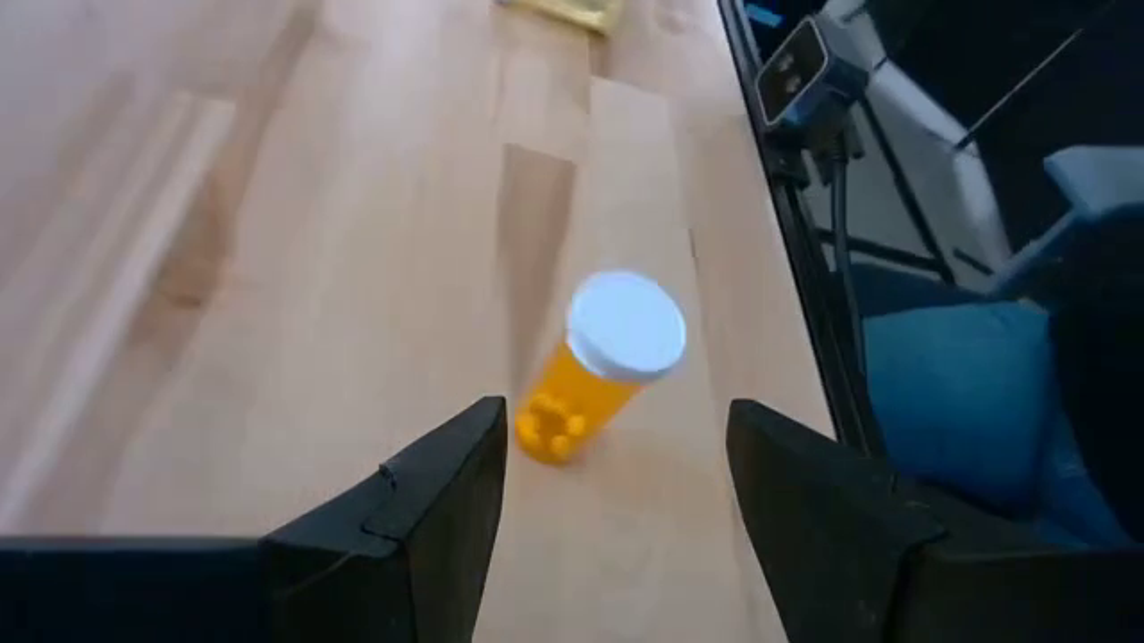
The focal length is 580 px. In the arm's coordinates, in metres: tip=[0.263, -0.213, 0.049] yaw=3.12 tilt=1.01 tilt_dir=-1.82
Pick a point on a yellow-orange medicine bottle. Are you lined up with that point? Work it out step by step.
Yellow-orange medicine bottle: pixel (621, 347)
Going straight down, the gripper lands at: (529, 527)
Error right in the picture ≈ -0.006 m, after correcting for the viewing angle (in raw pixels, the point is right of the landing spot)
Error up in the picture ≈ 0.009 m
Picture right, in the arm's axes = (cos(yaw), sin(yaw)) = (cos(3.12), sin(3.12)) = (-1.000, 0.022)
Picture up, in the arm's axes = (-sin(yaw), cos(yaw)) = (-0.022, -1.000)
Move = error right · picture right + error up · picture up = -0.006 · (-1.000, 0.022) + 0.009 · (-0.022, -1.000) = (0.006, -0.009) m
New position = tip + move = (0.263, -0.213) + (0.006, -0.009) = (0.269, -0.222) m
Length of the move = √(0.006² + (-0.009)²) = 0.011 m
Lined up (within 0.02 m)? 0.011 < 0.02, so yes
